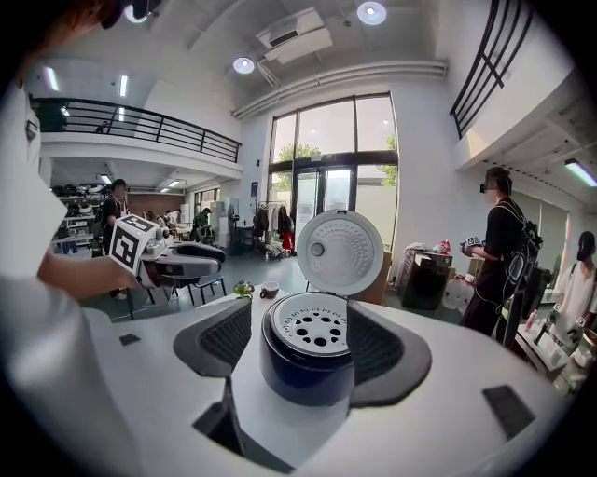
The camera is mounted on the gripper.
**How far away does the tray at pixel 315,334 sit from the point where this was shot? No need to be exact.**
About 0.3 m.

**Please determine how far apart the tray at pixel 315,334 and the spot at pixel 345,204 are. No need to be exact.**
About 3.2 m.

**Report the depth value at the spot at pixel 323,155. No need to be exact.**
About 3.2 m.

**I'm wondering how far the spot at pixel 323,155 is from the spot at pixel 261,168. No need to be exact.**
About 1.8 m.

**quick q: the spot at pixel 298,297 under 0.3 m from the cam? True or false?**
False.

